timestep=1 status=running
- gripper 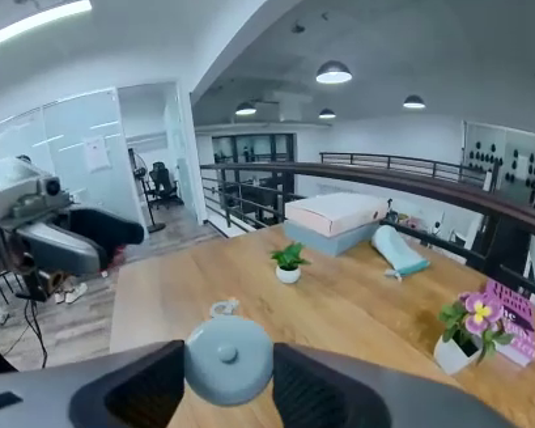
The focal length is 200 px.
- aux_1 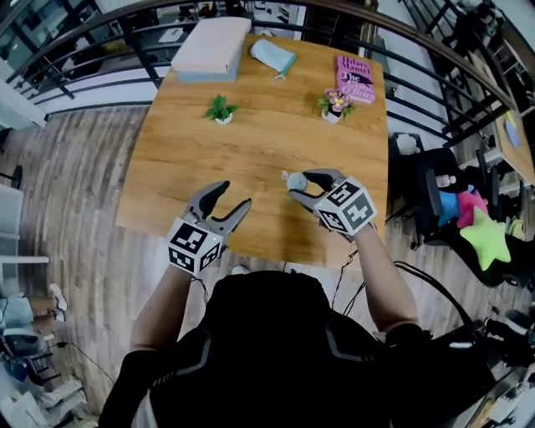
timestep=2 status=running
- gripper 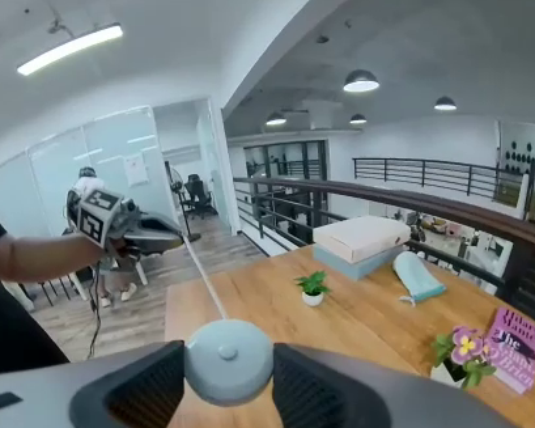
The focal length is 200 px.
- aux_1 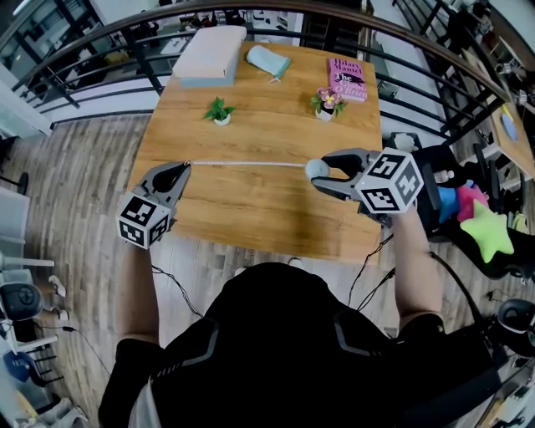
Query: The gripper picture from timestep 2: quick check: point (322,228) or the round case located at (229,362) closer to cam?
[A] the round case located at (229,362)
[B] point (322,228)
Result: A
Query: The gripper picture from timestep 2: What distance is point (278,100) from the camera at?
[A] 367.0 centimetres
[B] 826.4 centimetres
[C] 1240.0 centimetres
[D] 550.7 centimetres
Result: D
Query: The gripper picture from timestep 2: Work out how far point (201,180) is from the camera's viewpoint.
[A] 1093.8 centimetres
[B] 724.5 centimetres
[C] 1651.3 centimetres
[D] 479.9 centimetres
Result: D
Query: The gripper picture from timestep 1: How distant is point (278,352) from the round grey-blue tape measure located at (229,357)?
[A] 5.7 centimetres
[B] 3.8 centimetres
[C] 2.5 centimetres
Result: C
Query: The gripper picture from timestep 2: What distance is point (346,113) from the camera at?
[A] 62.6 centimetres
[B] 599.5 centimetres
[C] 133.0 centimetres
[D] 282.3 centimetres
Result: B
